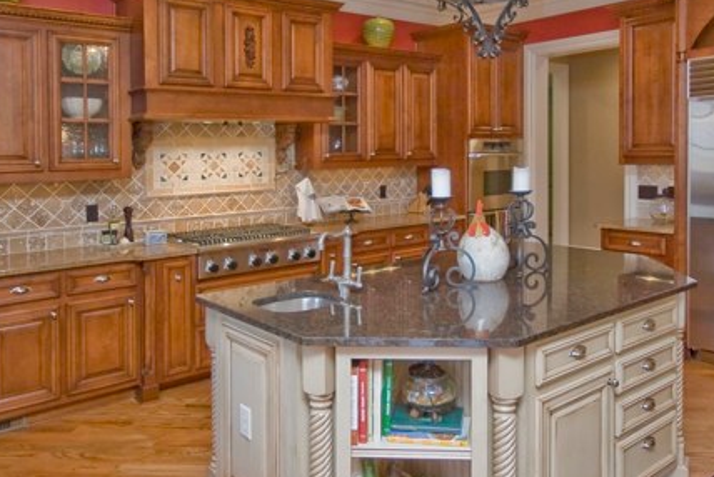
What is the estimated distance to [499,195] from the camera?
5875 millimetres

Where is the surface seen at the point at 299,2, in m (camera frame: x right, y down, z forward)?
(-0.38, -1.58, 4.63)

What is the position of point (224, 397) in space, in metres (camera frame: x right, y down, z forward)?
(-0.50, 0.60, 2.69)

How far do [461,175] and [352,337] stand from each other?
377 cm

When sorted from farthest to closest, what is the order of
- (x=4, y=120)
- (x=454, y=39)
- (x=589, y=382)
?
(x=454, y=39) > (x=4, y=120) > (x=589, y=382)

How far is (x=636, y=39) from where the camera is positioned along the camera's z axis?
4895 millimetres

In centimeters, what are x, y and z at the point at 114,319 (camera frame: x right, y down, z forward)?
(-135, 44, 397)

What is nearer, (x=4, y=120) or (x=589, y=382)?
(x=589, y=382)

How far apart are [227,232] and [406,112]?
1809 millimetres

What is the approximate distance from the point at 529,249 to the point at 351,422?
1.78 metres

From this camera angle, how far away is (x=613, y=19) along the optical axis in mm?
5359

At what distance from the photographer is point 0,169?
3780 mm

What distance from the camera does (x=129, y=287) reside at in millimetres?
4007

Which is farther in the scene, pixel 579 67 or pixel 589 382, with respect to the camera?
pixel 579 67

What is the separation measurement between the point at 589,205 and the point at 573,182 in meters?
0.32

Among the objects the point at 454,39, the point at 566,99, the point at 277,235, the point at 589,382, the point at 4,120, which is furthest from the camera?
the point at 566,99

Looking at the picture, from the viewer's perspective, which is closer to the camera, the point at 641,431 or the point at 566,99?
the point at 641,431

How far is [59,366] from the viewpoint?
3.80m

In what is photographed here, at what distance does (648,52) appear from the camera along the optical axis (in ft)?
15.9

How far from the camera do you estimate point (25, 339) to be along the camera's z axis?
367cm

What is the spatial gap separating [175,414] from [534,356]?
93.5 inches

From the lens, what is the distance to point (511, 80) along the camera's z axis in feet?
19.2

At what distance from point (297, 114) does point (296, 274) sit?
109cm
